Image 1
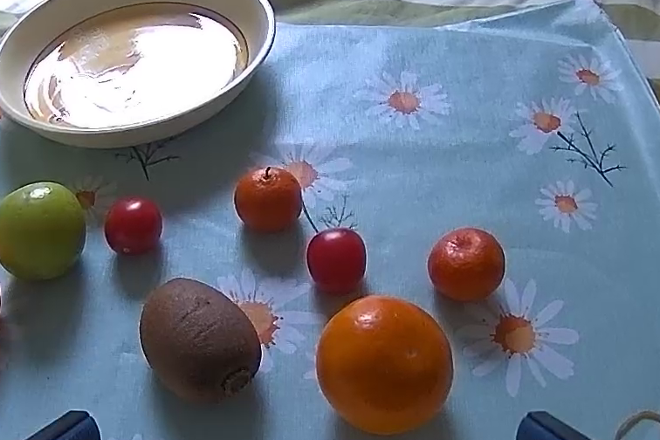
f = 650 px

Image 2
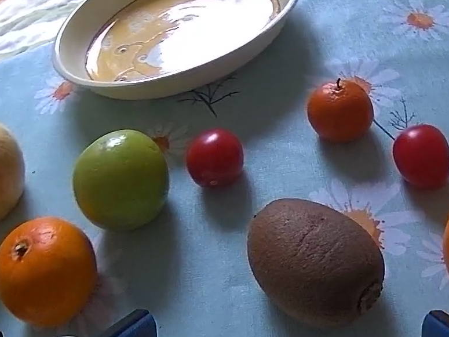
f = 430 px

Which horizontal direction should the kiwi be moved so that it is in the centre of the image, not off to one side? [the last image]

left

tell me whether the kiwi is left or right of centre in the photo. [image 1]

left

